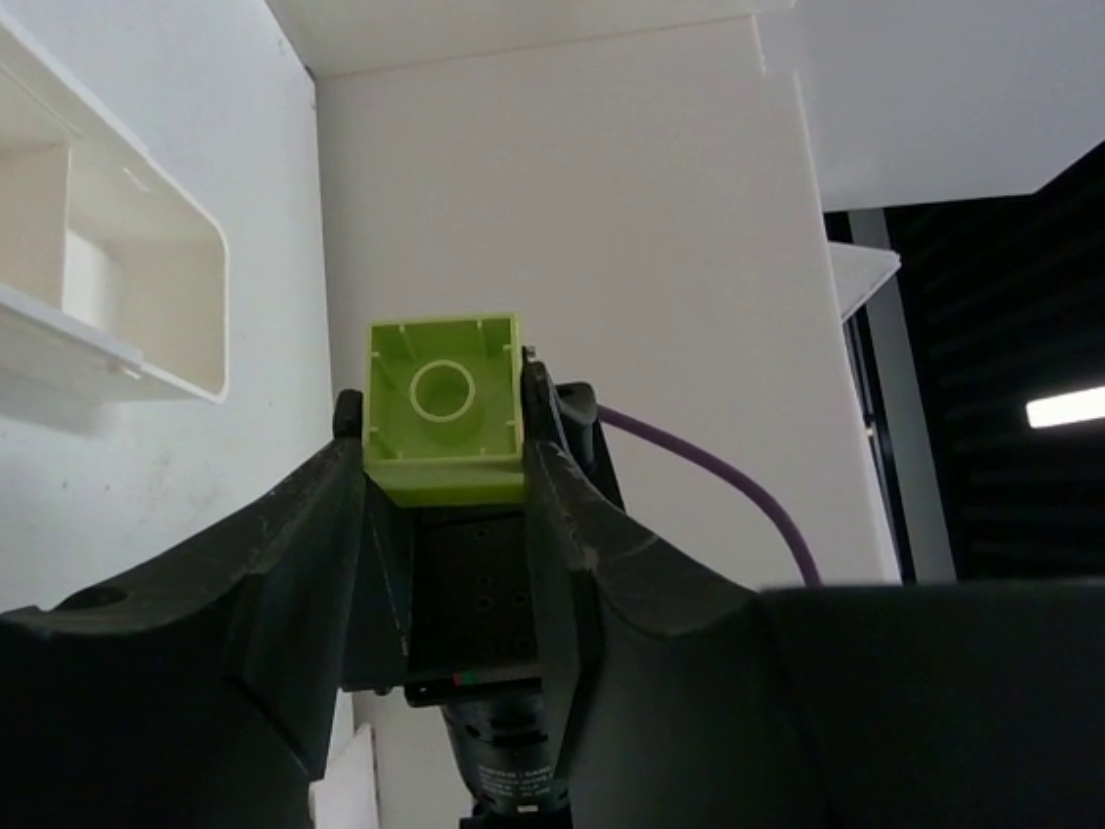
Is the lime green lego at pixel (442, 438) too wide for gripper fingers that max out at 2.3 inches? Answer: No
hey, quick one: which side does the white tray at pixel (24, 243) need to scoot toward to be centred horizontally in the picture? Answer: right
Could you work out how the lime green lego at pixel (442, 438) must move to reach the white tray at pixel (24, 243), in terms of the camera's left/right, up/down and forward/back? [inches] Count left and up and forward as positive. Answer: [6.8, 2.5, 5.5]
